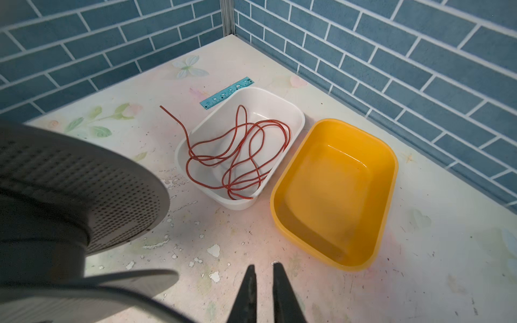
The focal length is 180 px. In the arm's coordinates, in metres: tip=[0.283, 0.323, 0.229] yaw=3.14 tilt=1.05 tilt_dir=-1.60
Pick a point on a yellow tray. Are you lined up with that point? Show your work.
Yellow tray: at (332, 191)
Where the gripper would land if it went straight down: (256, 288)
Offset right in the picture ≈ 0.150 m
Offset up in the picture ≈ 0.151 m
Picture right, in the arm's axes = (cos(yaw), sin(yaw)) = (cos(3.14), sin(3.14)) = (-1.000, 0.002)
Picture up, in the arm's axes = (-sin(yaw), cos(yaw)) = (-0.002, -1.000)
Move = offset right × picture right + offset up × picture up = 0.150 × (-1.000, 0.002) + 0.151 × (-0.002, -1.000) = (-0.150, -0.151) m
Goal = tip + move = (0.283, 0.323) + (-0.150, -0.151) = (0.133, 0.172) m
Length of the move = √((-0.150)² + (-0.151)²) = 0.213 m
Lined up (within 0.02 m)? 0.213 ≥ 0.02, so no
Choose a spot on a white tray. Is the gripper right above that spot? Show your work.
White tray: at (264, 104)
Where the gripper would land if it went straight down: (256, 288)
Offset right in the picture ≈ 0.016 m
Offset up in the picture ≈ 0.337 m
Picture right, in the arm's axes = (cos(yaw), sin(yaw)) = (cos(3.14), sin(3.14)) = (-1.000, 0.002)
Picture up, in the arm's axes = (-sin(yaw), cos(yaw)) = (-0.002, -1.000)
Move = offset right × picture right + offset up × picture up = 0.016 × (-1.000, 0.002) + 0.337 × (-0.002, -1.000) = (-0.017, -0.337) m
Goal = tip + move = (0.283, 0.323) + (-0.017, -0.337) = (0.266, -0.014) m
Length of the move = √((-0.017)² + (-0.337)²) = 0.337 m
Lined up (within 0.02 m)? 0.337 ≥ 0.02, so no
